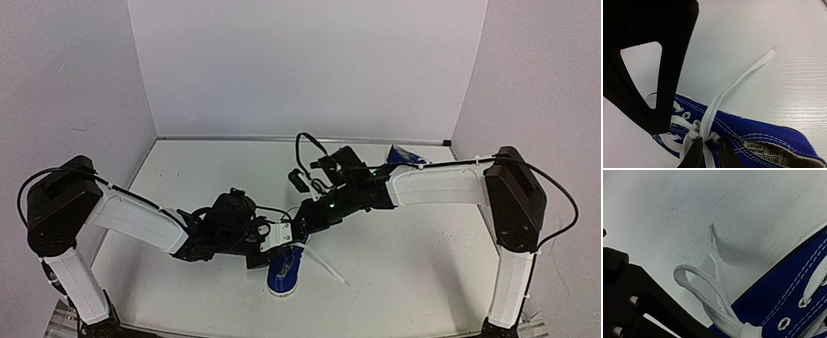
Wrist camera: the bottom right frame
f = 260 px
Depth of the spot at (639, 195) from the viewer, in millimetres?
313mm.

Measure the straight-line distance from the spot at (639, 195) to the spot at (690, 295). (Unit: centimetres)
15.2cm.

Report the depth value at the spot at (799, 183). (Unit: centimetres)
18.8cm.

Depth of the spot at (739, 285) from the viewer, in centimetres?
21.0cm.

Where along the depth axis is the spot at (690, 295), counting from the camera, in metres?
0.241m.

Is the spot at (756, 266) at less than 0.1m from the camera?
No.

